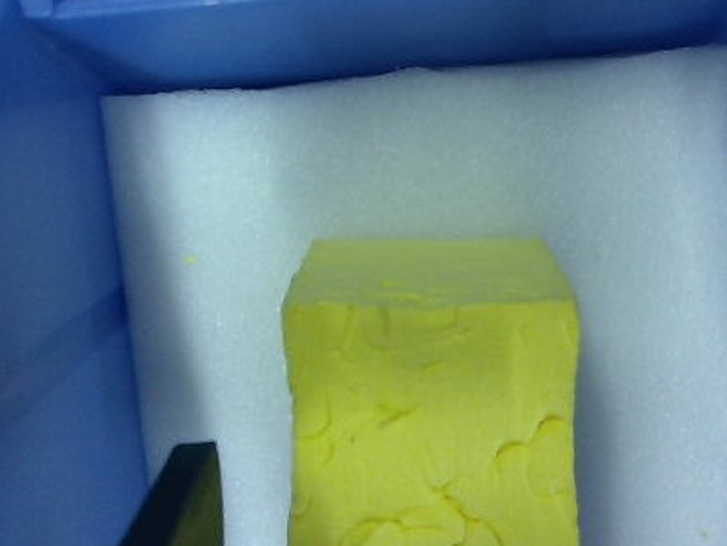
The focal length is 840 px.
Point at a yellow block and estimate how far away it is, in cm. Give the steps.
Position in the image: (431, 404)
Edge pixels: (291, 407), (573, 407)
Size in pixels = 573 - 291 = 282 px
Actual size ~ 5.7 cm
Depth = focal length * actual size / size in pixels = 840 * 5.7 / 282 = 17.0 cm
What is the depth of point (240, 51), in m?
0.21
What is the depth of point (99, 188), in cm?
22.0
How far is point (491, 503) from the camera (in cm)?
17.1
